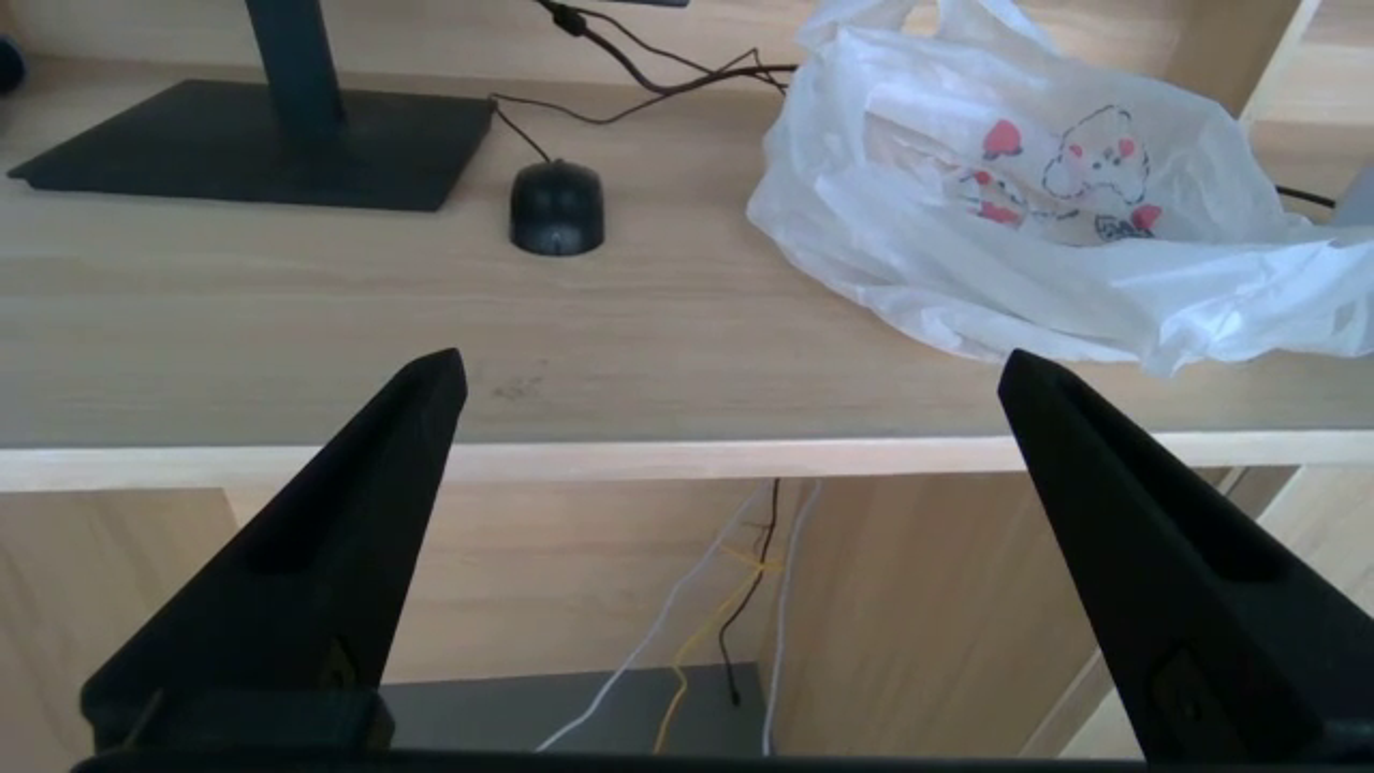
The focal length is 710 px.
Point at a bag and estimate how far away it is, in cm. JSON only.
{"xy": [1031, 183], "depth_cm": 47.5}
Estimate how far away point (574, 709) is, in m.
1.105
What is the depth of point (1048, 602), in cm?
46.4
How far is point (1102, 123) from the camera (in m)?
0.443
